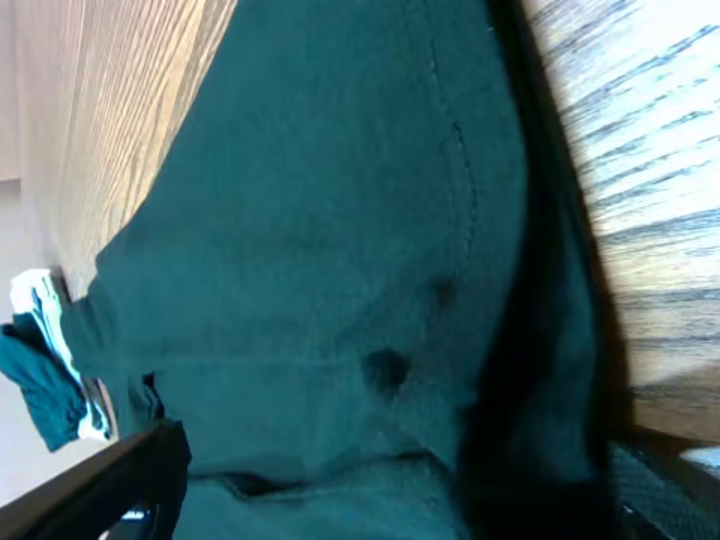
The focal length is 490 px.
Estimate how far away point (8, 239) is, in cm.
93.1
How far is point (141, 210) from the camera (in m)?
0.264
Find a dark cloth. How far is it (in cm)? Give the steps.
Position in the image: (20, 354)
Endpoints: (3, 325), (76, 438)
Size in the image = √((76 - 3)² + (438 - 325)²) = 135 px
True size ≈ 20.8 cm
Distance from the camera = focal length × true size / size in the image = 490 × 20.8 / 135 = 75.5 cm
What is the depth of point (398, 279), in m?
0.121
